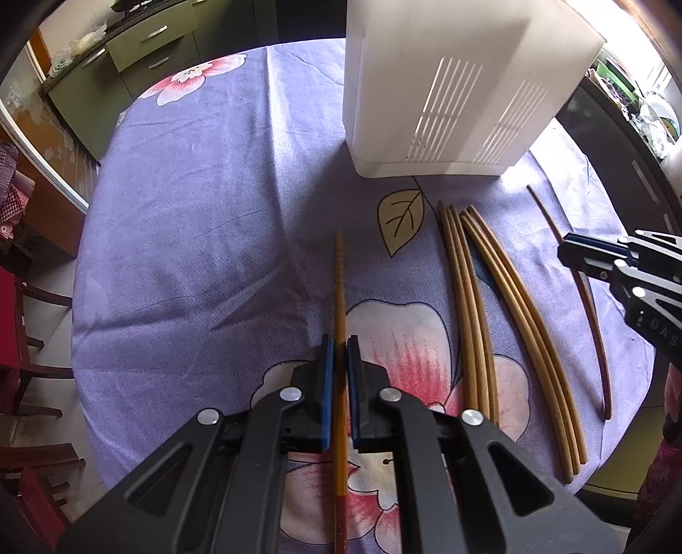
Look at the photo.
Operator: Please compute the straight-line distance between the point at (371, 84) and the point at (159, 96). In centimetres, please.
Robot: 30.3
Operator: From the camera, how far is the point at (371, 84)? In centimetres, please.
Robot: 9.5
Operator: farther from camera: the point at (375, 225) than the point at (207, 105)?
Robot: No
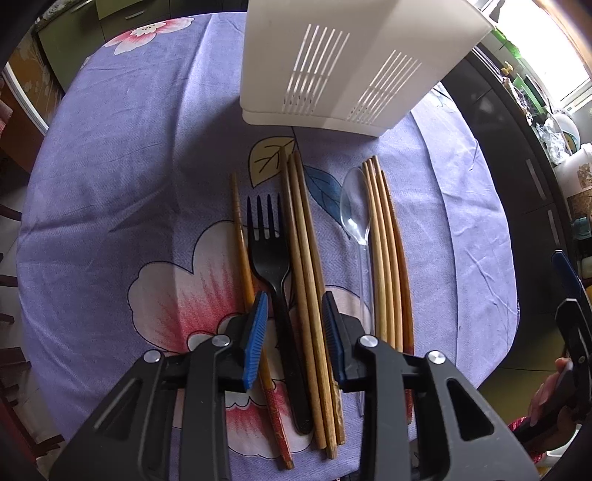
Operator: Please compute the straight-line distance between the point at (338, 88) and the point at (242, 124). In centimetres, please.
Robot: 8.0
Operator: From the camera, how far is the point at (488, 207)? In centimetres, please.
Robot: 22.4
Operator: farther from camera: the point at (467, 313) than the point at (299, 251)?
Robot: Yes
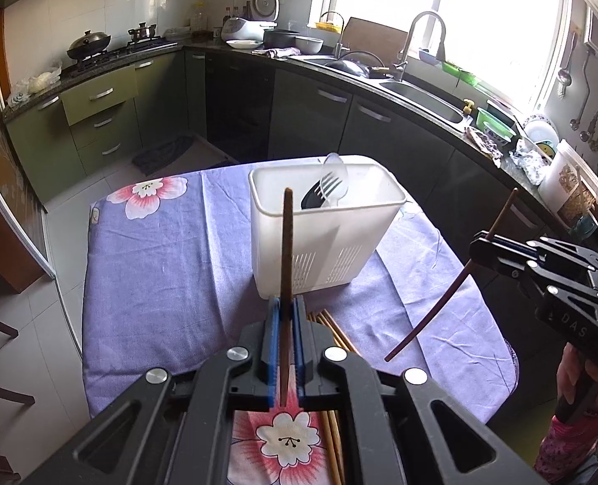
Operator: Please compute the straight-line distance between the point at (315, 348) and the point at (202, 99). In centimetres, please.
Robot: 180.2
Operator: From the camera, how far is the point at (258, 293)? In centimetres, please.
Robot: 31.1
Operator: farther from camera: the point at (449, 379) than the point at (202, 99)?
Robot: No
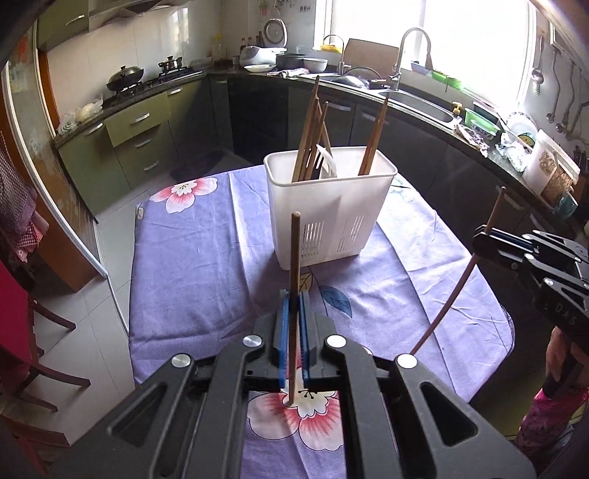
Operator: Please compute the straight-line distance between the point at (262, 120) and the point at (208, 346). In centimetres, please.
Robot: 138.2
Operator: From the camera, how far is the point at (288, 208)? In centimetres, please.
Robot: 23.2
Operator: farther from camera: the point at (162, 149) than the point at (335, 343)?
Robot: Yes
